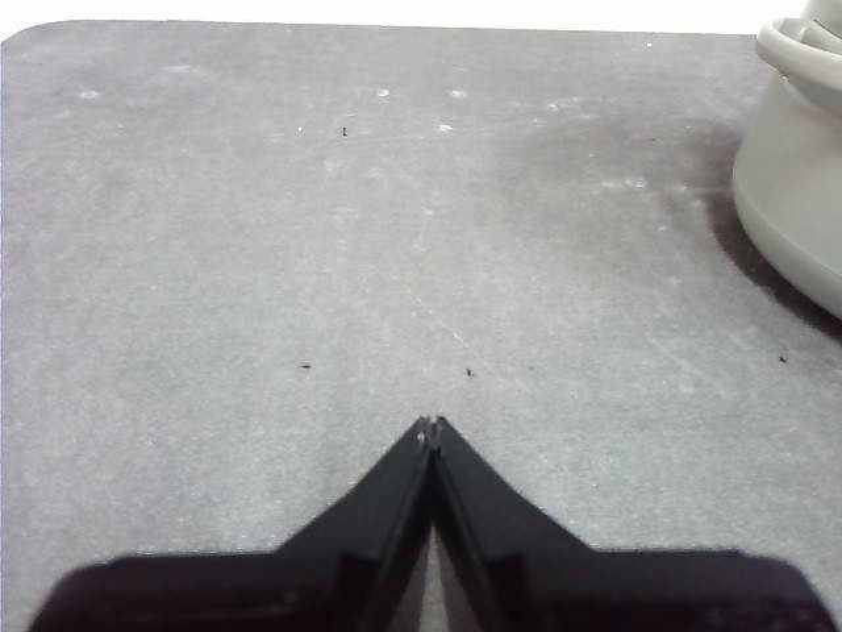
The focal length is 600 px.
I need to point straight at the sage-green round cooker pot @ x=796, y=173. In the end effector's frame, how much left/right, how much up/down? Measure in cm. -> It's 17.0 centimetres to the right and 3.6 centimetres up in the gripper's frame.
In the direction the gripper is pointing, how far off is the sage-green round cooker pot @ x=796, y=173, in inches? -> The sage-green round cooker pot @ x=796, y=173: 7.2 inches.
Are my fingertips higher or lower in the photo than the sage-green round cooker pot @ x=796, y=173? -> In the photo, the fingertips appear lower than the sage-green round cooker pot @ x=796, y=173.
